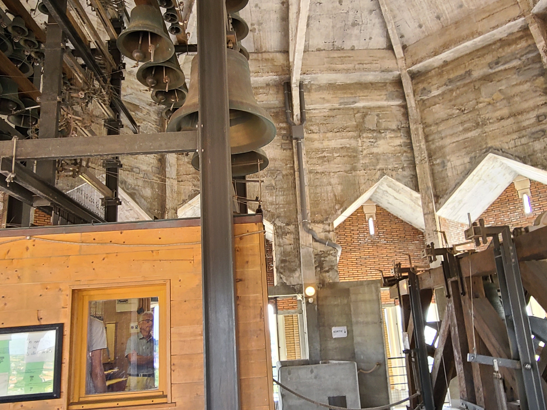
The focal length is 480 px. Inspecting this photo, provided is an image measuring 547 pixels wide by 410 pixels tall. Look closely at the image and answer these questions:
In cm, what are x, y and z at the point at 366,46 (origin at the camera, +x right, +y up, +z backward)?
(218, 369, -1105)

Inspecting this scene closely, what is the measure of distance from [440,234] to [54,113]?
8.07 metres

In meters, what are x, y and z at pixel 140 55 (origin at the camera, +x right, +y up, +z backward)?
(-1.11, 1.26, -4.07)

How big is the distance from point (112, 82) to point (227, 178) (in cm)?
381

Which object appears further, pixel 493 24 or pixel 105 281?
pixel 493 24

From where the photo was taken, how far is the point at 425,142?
1053 cm

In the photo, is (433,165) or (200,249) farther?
(433,165)

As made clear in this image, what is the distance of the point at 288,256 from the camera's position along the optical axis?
10280 millimetres

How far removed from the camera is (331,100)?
36.3 ft

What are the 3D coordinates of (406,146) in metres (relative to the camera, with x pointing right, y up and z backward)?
(3.02, 1.32, -10.75)

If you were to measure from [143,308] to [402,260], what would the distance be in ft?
38.9

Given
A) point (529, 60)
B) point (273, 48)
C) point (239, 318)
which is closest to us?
point (239, 318)

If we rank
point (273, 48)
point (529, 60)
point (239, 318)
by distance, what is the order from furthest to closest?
point (273, 48) → point (529, 60) → point (239, 318)

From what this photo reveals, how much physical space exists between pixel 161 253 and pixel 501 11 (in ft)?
30.6

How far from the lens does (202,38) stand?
10.9 feet

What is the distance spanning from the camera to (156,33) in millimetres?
3730

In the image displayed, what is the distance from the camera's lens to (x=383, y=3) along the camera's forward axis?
10347mm

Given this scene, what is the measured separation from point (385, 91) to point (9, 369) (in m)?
9.80

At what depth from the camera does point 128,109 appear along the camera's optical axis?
30.7 feet

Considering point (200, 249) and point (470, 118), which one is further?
point (470, 118)

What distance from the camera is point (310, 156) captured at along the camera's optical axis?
10872 mm

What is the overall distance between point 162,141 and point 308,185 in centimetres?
767

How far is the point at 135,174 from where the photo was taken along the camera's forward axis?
10.00 meters
